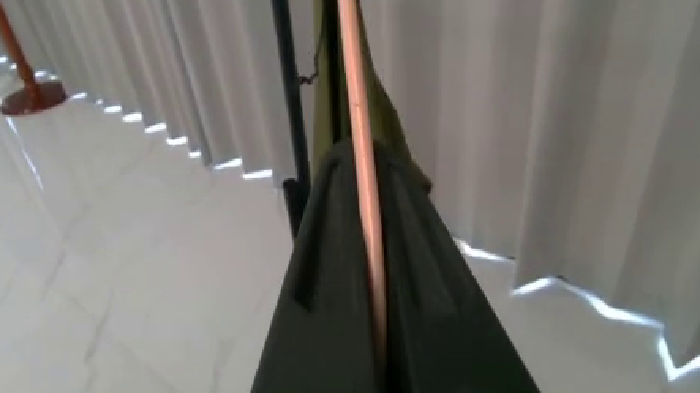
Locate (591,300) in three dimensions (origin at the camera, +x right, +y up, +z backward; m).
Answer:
(0.675, -0.290, -1.485)

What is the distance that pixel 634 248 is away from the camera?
4.296 feet

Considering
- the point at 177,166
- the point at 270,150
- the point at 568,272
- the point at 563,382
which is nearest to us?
the point at 563,382

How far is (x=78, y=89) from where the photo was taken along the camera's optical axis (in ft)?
9.027

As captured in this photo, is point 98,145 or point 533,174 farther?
point 98,145

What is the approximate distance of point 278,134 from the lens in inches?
71.45

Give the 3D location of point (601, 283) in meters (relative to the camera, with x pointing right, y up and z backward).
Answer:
(0.682, -0.235, -1.444)

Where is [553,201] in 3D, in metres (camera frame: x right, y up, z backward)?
(0.530, -0.010, -1.367)

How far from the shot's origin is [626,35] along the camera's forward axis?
3.446ft

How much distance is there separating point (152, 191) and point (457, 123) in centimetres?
127.8

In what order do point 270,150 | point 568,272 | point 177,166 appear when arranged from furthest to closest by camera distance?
1. point 177,166
2. point 270,150
3. point 568,272

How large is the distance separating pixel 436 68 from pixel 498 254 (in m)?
0.617

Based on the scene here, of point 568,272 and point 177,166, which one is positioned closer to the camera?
point 568,272

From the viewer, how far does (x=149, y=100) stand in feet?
7.559

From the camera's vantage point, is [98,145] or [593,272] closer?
[593,272]

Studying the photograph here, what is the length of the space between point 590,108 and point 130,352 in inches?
54.09

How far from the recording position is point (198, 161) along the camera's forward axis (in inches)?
86.37

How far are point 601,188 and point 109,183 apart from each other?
1832 mm

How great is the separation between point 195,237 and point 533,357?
1.152 m

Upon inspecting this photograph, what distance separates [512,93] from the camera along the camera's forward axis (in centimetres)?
127.9

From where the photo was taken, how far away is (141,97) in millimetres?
2310

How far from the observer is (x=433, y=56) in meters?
1.360

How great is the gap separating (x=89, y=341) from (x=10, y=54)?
2.031 metres
